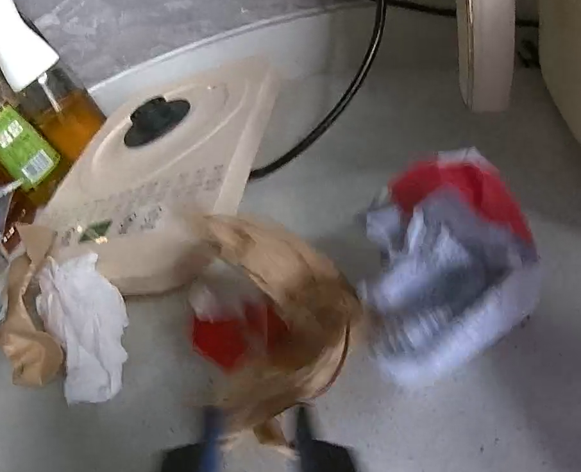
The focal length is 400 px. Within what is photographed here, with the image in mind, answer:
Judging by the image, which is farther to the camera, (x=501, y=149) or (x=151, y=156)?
(x=151, y=156)

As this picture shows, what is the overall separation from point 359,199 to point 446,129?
7.7 centimetres

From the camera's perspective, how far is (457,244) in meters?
0.102

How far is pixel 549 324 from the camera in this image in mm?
126

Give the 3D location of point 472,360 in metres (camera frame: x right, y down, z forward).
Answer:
(0.067, 0.042, 0.128)

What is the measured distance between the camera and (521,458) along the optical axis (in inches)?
3.90

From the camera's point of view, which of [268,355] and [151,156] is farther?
[151,156]

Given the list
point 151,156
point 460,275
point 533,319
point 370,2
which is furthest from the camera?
point 370,2

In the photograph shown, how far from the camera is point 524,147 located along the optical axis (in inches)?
7.51

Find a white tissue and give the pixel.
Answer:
(88, 317)

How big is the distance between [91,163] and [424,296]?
272 millimetres

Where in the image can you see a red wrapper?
(229, 329)

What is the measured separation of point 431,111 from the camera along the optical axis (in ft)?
0.767

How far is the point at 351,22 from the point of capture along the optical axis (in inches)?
11.02

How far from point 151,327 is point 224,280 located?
0.051 m

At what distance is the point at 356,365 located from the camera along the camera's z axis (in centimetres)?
14.1

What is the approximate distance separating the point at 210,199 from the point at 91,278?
0.224 ft

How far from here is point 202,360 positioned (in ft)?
0.534

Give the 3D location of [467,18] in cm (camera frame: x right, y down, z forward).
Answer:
(8.4, -10.7, 15.4)
